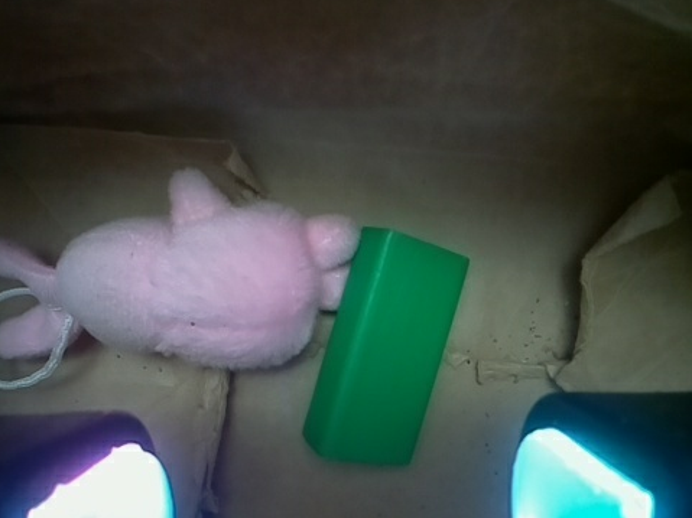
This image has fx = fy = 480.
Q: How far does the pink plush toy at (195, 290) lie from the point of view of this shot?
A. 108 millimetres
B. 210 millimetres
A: A
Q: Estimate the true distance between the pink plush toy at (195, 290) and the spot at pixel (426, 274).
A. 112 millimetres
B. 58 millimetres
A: B
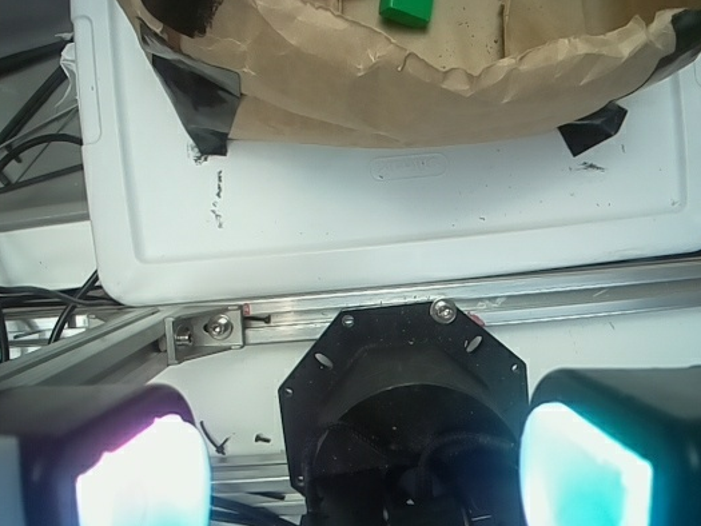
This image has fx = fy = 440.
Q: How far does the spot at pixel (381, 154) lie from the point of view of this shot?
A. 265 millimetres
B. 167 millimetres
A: A
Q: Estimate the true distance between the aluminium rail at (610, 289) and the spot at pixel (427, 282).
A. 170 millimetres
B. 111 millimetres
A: B
